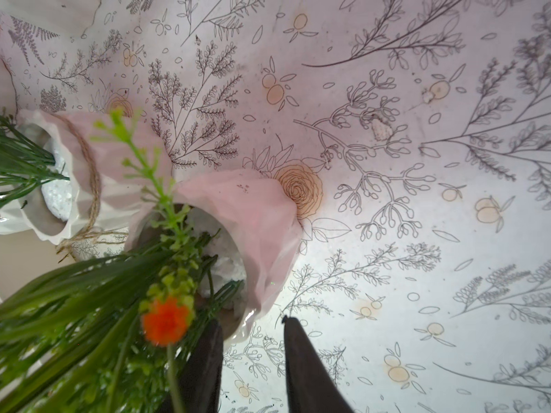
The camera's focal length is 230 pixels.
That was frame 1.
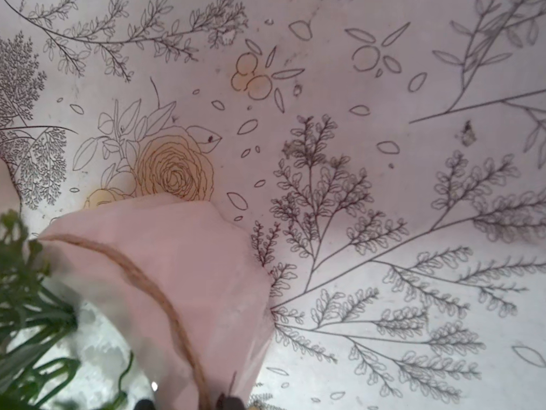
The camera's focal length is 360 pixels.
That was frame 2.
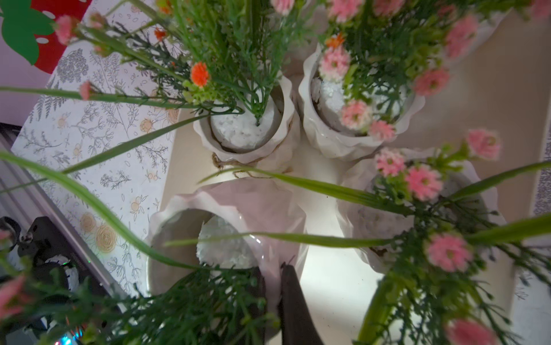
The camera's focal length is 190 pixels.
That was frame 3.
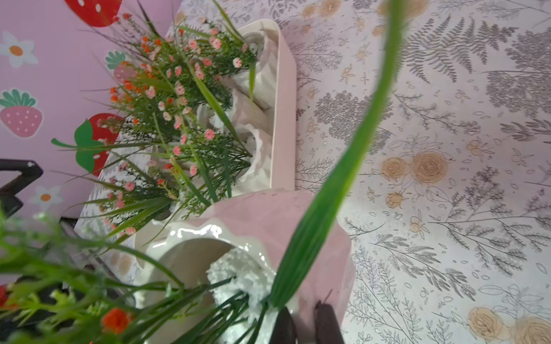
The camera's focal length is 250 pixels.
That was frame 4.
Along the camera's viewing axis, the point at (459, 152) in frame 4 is 28 cm out.
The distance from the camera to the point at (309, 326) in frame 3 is 6 cm.
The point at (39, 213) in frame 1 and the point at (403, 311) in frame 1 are 27 cm apart.
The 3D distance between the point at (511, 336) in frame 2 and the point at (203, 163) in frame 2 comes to 12 cm.
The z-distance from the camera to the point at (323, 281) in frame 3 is 21 cm.
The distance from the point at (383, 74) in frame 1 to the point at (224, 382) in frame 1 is 28 cm.
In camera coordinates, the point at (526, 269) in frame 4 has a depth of 22 cm.
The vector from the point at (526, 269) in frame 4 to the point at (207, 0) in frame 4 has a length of 80 cm.
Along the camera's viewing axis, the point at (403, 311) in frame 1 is 17 cm out.
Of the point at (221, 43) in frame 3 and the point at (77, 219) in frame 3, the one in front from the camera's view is the point at (221, 43) in frame 3.
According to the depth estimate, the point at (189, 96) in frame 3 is 10 cm from the camera.
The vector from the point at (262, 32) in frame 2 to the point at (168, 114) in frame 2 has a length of 5 cm.
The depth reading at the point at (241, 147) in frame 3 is 16 cm.
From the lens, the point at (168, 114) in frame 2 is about 15 cm away.
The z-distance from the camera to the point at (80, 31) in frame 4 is 67 cm.
